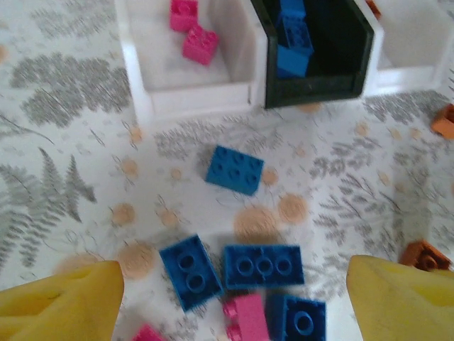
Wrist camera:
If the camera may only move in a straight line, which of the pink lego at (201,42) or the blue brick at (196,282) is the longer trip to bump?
the pink lego
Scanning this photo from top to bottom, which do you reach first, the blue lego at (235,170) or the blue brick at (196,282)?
the blue lego
